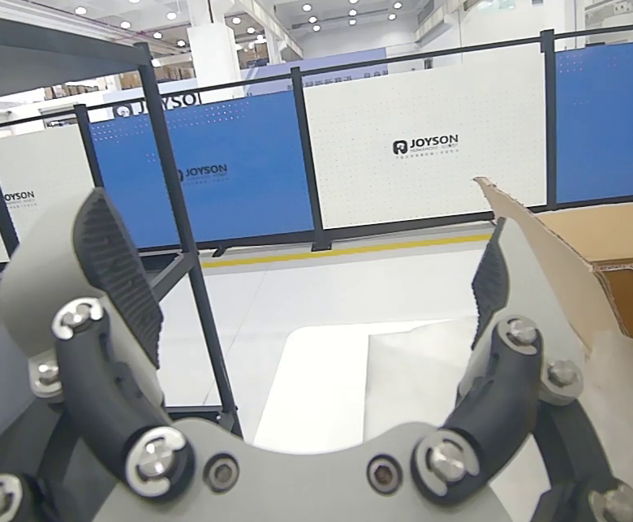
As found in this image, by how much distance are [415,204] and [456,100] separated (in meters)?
0.673

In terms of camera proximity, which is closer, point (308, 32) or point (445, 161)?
point (445, 161)

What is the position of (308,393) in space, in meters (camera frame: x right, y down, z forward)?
(-0.010, 0.173, 0.540)

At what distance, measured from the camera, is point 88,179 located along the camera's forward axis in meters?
2.465

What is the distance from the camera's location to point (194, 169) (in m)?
2.467

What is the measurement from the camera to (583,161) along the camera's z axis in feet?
7.406

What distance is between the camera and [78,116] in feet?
7.503

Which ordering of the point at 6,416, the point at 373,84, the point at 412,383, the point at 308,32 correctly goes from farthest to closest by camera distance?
the point at 308,32, the point at 373,84, the point at 412,383, the point at 6,416

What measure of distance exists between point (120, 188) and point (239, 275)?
3.387 feet

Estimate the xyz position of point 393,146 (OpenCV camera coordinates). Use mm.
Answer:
(475, -698, 2324)

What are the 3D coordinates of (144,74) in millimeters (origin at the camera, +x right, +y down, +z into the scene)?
(-273, -293, 565)

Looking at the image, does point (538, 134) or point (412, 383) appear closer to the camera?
point (412, 383)

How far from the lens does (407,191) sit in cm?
244.6

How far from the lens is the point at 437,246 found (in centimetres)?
244.3

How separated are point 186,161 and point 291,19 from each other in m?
4.313

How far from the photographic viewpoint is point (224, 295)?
2170 mm

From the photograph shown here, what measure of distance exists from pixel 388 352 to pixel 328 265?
1812 mm

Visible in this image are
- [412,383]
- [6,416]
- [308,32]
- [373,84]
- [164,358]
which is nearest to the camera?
[6,416]

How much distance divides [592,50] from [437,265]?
4.843 ft

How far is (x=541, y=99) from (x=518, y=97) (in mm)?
129

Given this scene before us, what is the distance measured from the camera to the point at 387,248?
252.2cm

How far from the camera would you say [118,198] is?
2539 mm
